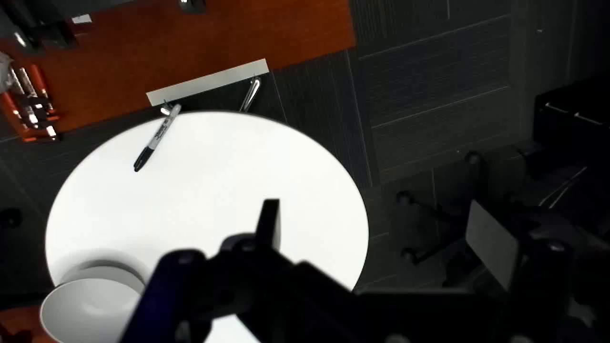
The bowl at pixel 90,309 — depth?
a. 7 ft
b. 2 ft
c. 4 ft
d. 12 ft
b. 2 ft
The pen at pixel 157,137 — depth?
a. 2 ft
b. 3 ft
a. 2 ft
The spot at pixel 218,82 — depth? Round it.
4 ft.
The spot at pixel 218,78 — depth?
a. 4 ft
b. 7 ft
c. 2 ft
a. 4 ft
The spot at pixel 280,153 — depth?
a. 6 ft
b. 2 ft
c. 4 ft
b. 2 ft
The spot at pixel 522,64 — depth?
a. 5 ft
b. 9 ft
a. 5 ft
